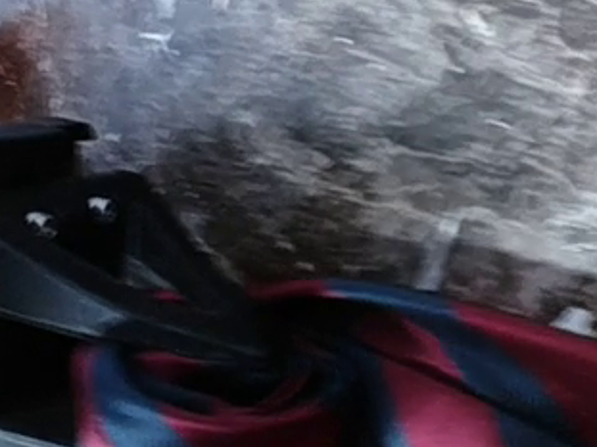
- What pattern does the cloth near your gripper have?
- It has wide stripes in red and dark blue.
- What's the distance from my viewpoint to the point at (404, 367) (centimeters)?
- roughly 12.2cm
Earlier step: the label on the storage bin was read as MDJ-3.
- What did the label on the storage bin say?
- MDJ-3
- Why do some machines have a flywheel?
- A flywheel stores rotational energy and helps keep the machine's speed steady.
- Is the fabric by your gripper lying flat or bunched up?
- Bunched up
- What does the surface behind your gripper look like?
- A mottled grey and brown surface
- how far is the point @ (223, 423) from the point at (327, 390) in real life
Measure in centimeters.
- roughly 2.2cm
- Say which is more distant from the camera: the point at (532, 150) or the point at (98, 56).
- the point at (98, 56)
